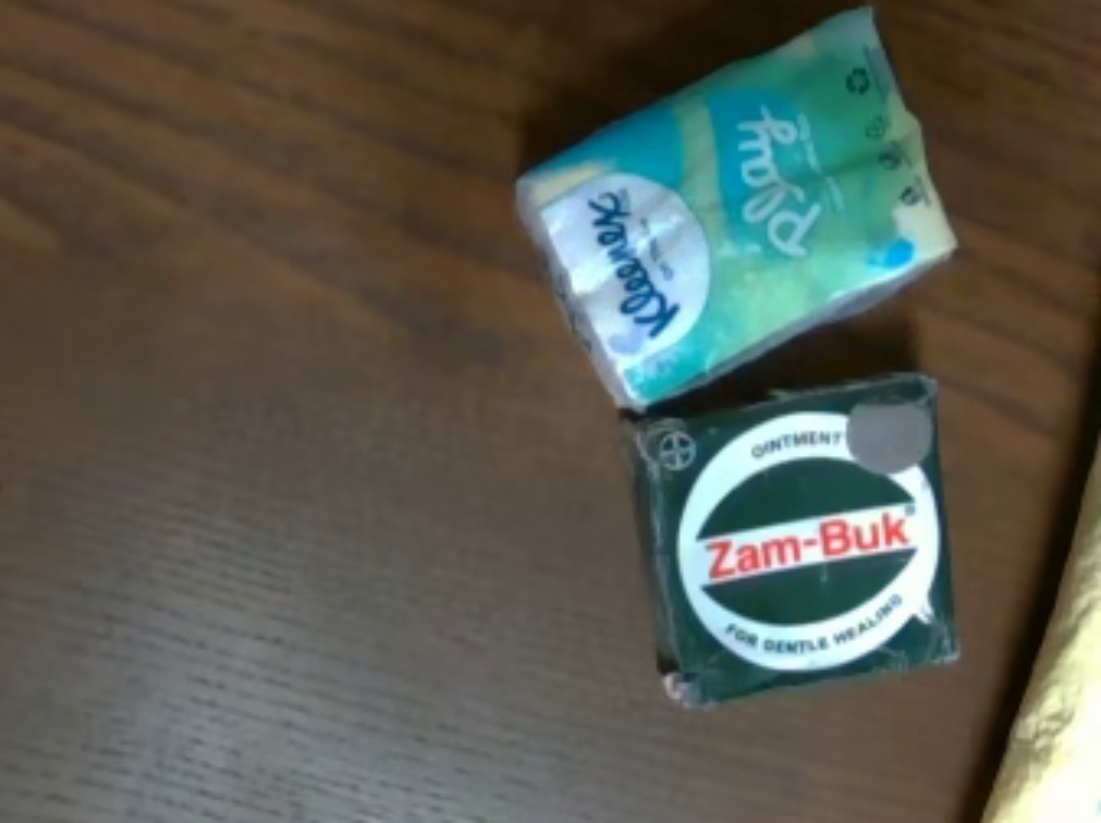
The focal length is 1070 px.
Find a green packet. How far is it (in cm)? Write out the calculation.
Location: (736, 213)
Opposite edges: (563, 297), (918, 130)
Size in pixels = sqrt((918 - 563)^2 + (297 - 130)^2) = 392 px
Actual size ≈ 7.6 cm
Depth = focal length * actual size / size in pixels = 1070 * 7.6 / 392 = 20.7 cm
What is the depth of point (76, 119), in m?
0.226
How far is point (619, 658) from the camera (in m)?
0.254
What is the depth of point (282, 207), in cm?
23.1
